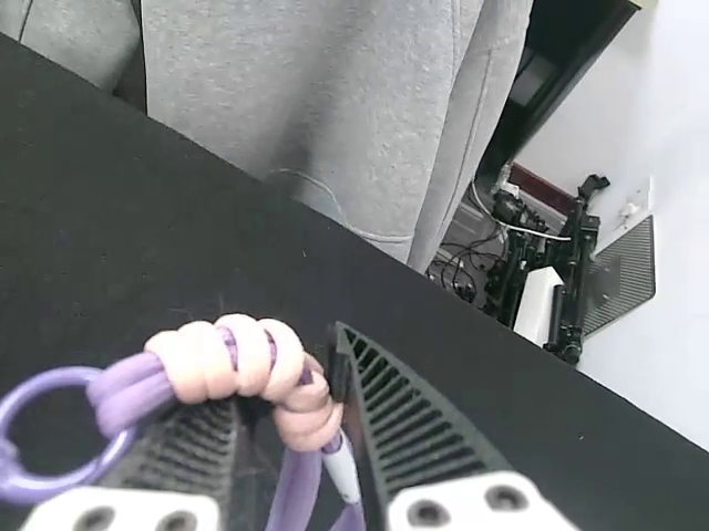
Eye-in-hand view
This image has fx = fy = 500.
The distance between the lens and pixel column 202, row 354 is 10 cm.
From the camera, pixel column 334, row 258 is more distant than pixel column 232, row 462 by 26 cm.
For pixel column 112, row 56 versus pixel column 76, row 128, closer to the camera is pixel column 76, row 128.
Weighing pixel column 276, row 273 against pixel column 496, row 469 for camera distance, the nearer is pixel column 496, row 469.
